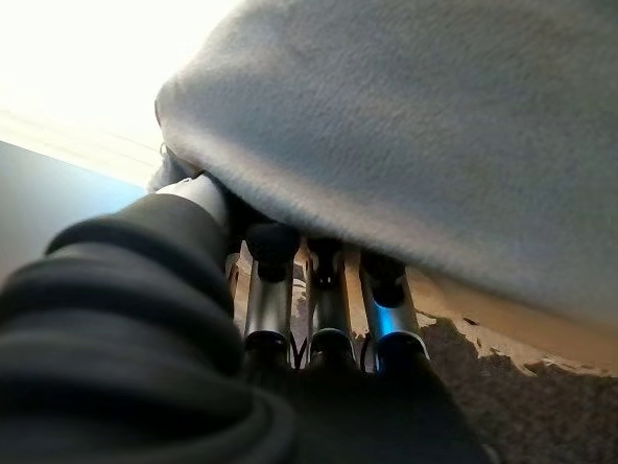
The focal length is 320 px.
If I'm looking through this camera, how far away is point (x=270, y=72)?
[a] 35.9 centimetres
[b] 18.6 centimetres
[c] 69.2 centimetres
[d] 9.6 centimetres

[d]

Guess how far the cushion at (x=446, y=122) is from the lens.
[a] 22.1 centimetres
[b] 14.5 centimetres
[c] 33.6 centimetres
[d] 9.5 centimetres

[d]

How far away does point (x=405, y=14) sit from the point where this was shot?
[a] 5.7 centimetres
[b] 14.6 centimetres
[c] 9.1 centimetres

[c]

